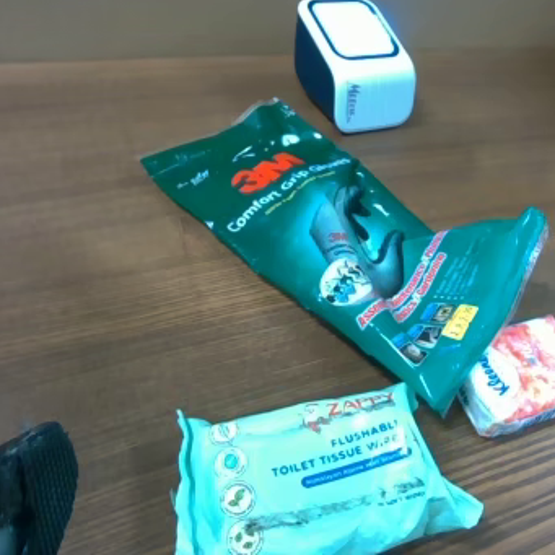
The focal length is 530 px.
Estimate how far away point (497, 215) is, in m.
0.44
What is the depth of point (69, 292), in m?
0.32
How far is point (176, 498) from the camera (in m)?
0.22
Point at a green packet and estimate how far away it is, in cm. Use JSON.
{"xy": [313, 479], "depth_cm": 22.3}
